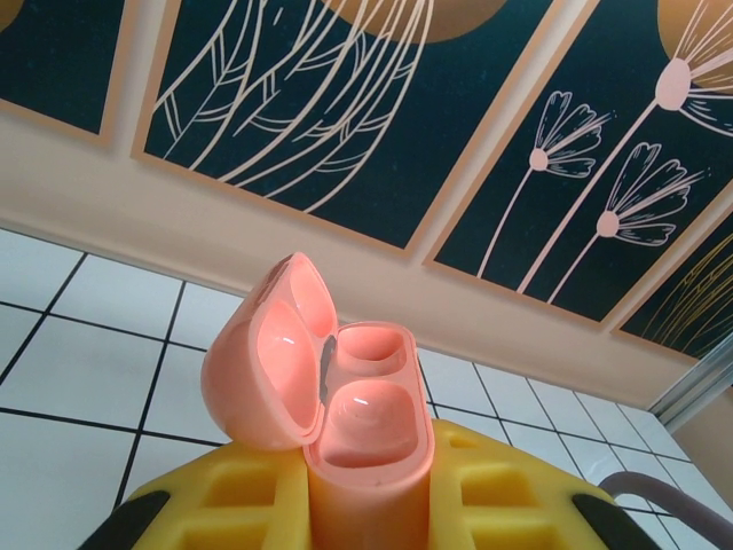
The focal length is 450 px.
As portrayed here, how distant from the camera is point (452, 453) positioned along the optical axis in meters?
0.074

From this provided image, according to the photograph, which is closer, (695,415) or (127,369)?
(127,369)

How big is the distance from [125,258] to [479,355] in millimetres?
499

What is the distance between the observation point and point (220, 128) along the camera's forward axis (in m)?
0.453

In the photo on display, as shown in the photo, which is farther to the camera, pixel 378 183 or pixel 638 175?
pixel 638 175

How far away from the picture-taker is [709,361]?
2.529 feet

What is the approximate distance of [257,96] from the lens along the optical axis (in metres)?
0.441

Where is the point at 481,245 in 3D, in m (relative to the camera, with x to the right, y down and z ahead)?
(0.149, -0.040, 0.577)

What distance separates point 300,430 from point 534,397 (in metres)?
0.647

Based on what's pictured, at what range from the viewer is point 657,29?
18.04 inches

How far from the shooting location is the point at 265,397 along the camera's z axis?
0.212 feet

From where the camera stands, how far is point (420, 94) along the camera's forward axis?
1.514 ft

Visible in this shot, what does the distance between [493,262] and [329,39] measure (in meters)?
0.335

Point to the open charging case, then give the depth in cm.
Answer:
(364, 426), 8.0 cm

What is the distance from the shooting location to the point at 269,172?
1.591ft

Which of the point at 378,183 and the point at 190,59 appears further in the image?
the point at 378,183

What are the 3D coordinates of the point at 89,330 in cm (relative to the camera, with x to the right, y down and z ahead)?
(-23.9, 4.6, 39.2)

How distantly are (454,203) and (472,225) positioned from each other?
4.1 centimetres
